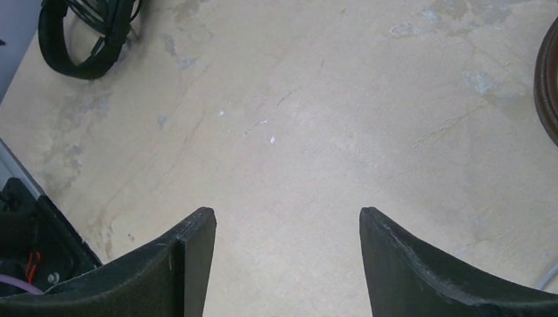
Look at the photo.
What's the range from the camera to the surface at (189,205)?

0.408m

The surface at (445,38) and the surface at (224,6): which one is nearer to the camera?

The surface at (445,38)

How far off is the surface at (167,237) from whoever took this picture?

0.111m

